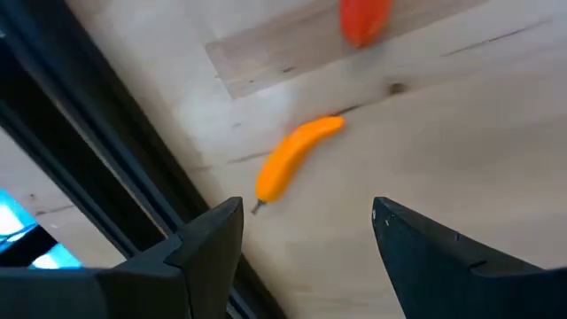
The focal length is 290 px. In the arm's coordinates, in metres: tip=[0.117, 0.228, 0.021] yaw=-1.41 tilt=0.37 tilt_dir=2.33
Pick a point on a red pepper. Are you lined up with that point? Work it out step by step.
Red pepper: pixel (363, 18)
Going straight down, the gripper lands at: (327, 168)
Offset right in the image ≈ 0.008 m
Offset up in the image ≈ 0.064 m
Image right, in the arm's axes = (cos(yaw), sin(yaw)) = (cos(-1.41), sin(-1.41)) = (0.160, -0.987)
Image up, in the arm's axes = (-sin(yaw), cos(yaw)) = (0.987, 0.160)
Move = offset right · image right + offset up · image up = 0.008 · (0.160, -0.987) + 0.064 · (0.987, 0.160) = (0.064, 0.002) m
New position = tip + move = (0.117, 0.228) + (0.064, 0.002) = (0.181, 0.230) m
Length of the move = √(0.064² + 0.002²) = 0.064 m
Lined up (within 0.02 m)? 0.064 ≥ 0.02, so no
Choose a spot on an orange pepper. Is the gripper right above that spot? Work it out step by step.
Orange pepper: pixel (297, 159)
Going straight down, the gripper lands at: (327, 168)
Offset right in the image ≈ -0.013 m
Offset up in the image ≈ 0.008 m
Image right, in the arm's axes = (cos(yaw), sin(yaw)) = (cos(-1.41), sin(-1.41)) = (0.160, -0.987)
Image up, in the arm's axes = (-sin(yaw), cos(yaw)) = (0.987, 0.160)
Move = offset right · image right + offset up · image up = -0.013 · (0.160, -0.987) + 0.008 · (0.987, 0.160) = (0.006, 0.014) m
New position = tip + move = (0.117, 0.228) + (0.006, 0.014) = (0.123, 0.242) m
Length of the move = √(0.006² + 0.014²) = 0.015 m
Lined up (within 0.02 m)? 0.015 < 0.02, so yes
